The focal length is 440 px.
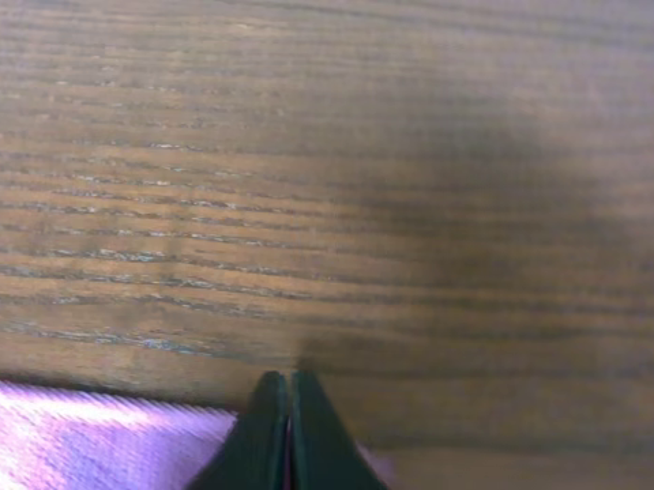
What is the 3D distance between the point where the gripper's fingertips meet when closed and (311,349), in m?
0.022

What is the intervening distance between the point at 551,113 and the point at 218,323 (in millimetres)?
132

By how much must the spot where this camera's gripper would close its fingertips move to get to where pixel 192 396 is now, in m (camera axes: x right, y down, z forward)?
(-0.024, 0.003, 0.012)

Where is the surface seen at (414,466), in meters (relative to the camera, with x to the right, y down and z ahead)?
(0.021, 0.052, 0.107)

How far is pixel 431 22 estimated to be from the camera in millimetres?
173

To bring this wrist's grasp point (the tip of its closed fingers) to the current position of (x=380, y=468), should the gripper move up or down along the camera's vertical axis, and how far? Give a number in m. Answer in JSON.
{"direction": "down", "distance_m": 0.018}

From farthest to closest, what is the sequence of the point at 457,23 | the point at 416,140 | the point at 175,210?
the point at 457,23 > the point at 416,140 > the point at 175,210

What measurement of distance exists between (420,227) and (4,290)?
0.118m

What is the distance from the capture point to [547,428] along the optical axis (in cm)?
11.4

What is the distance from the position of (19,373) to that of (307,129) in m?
0.107

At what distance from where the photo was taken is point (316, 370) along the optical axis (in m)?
0.113

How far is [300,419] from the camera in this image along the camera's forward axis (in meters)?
0.070

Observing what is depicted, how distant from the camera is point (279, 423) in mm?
69

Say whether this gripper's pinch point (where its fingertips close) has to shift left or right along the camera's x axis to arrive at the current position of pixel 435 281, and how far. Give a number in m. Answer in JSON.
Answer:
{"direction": "right", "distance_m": 0.039}

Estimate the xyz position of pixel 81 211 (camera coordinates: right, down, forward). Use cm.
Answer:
(-7.2, -1.0, 12.3)

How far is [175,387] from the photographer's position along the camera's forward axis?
10.7cm

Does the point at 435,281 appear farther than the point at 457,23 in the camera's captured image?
No

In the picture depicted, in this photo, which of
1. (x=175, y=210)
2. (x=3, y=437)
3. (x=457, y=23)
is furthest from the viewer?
(x=457, y=23)

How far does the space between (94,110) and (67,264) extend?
0.055 m

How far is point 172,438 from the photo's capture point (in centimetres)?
10.2

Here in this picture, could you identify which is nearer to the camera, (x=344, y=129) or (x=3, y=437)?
(x=3, y=437)

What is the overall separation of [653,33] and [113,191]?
20.9cm

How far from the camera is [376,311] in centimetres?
12.2

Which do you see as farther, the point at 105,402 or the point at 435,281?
the point at 435,281

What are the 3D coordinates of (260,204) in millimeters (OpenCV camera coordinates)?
(-20, -12, 131)

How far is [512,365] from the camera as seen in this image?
0.120 meters

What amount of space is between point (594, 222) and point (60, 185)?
0.533 ft
